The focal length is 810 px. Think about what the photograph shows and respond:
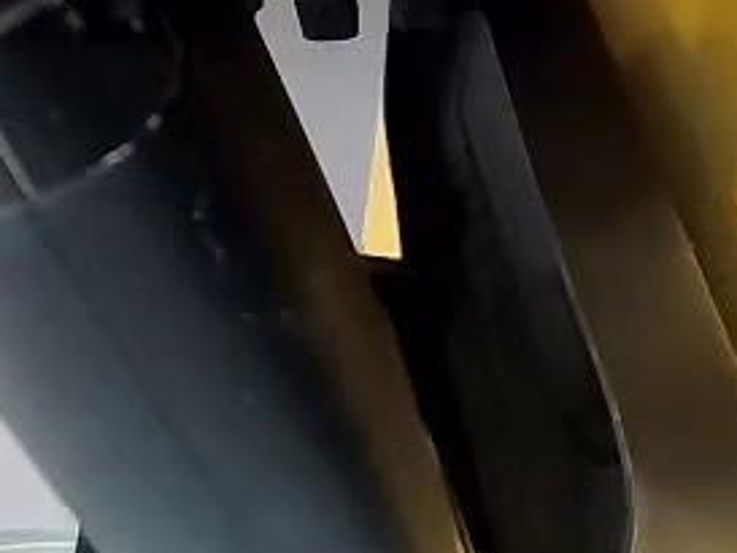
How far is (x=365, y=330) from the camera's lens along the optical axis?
0.069 m

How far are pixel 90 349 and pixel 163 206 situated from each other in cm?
1.2

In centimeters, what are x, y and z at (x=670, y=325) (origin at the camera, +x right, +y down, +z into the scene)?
(5.2, 0.8, 14.2)

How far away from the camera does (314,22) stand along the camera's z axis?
0.447ft

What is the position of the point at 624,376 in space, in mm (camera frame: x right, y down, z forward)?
(42, 16, 137)

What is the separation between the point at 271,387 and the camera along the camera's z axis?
6.3 cm

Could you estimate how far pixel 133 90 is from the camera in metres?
0.052

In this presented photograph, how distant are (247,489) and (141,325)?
0.69 inches

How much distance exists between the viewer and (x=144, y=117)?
5.3cm

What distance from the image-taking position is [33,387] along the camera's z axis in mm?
60

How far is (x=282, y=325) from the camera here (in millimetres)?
62

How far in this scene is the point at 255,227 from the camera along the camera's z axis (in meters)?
0.059

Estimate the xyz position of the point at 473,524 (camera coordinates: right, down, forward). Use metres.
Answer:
(0.021, 0.049, 0.167)

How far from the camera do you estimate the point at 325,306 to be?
6.4 centimetres
